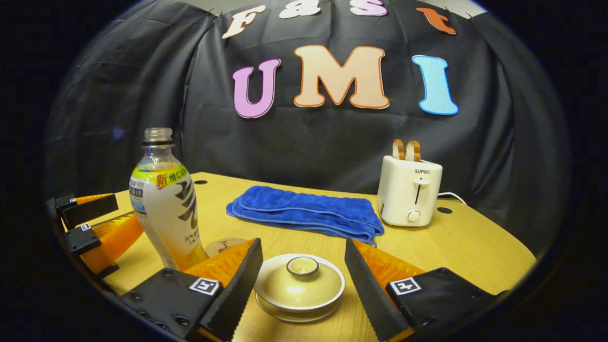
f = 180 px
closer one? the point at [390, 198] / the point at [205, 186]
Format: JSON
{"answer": "point at [390, 198]"}
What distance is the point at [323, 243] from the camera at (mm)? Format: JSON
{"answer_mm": 314}
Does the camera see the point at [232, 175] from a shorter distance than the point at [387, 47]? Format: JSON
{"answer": false}
